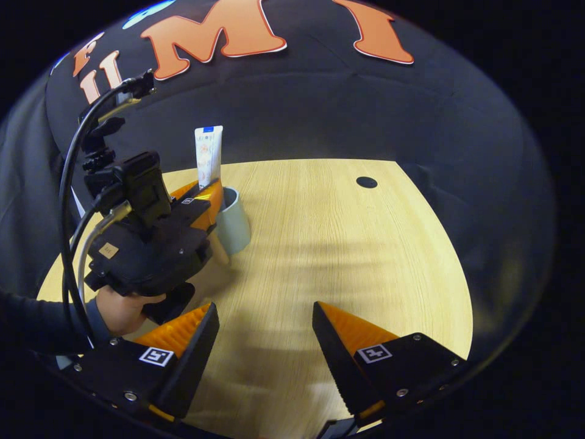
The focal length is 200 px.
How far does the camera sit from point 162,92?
0.325 m

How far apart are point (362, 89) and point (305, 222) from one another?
0.365 metres

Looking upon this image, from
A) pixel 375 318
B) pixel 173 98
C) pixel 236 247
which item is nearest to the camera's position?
pixel 375 318

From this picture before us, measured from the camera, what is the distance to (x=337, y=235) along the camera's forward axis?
0.318 metres

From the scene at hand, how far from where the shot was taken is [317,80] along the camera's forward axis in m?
0.324

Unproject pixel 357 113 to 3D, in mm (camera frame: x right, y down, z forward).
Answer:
(166, -281, 383)

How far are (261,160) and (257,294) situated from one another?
425 millimetres

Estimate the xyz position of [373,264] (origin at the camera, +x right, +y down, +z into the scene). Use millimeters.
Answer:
(123, 74, 268)

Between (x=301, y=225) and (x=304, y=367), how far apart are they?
0.254m

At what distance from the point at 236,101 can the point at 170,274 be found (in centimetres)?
45.7

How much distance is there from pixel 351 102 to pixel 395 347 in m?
0.484

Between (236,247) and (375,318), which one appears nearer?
(375,318)

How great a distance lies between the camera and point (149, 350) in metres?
0.055

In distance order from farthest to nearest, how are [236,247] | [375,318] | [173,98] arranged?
[173,98]
[236,247]
[375,318]

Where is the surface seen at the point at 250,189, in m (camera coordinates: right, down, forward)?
(-0.097, -0.080, 0.442)

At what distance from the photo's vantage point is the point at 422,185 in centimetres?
46.6

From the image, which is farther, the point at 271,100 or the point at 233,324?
the point at 271,100

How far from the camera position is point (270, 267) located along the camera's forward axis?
277 millimetres

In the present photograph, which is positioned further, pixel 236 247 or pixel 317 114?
pixel 317 114

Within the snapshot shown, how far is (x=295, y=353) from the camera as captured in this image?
0.175 meters

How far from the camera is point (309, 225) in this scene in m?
0.342

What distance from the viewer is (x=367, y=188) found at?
414mm

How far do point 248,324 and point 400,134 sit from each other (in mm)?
553
